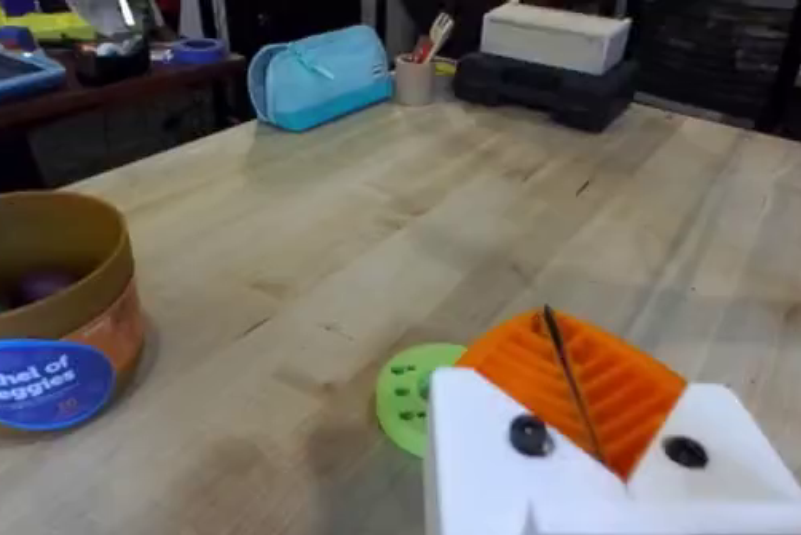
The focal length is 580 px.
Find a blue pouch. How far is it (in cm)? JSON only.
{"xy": [316, 77], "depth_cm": 76.1}
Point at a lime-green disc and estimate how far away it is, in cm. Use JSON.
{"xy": [404, 377], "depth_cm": 38.1}
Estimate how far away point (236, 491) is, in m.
0.33
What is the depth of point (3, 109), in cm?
108.3
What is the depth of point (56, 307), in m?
0.30
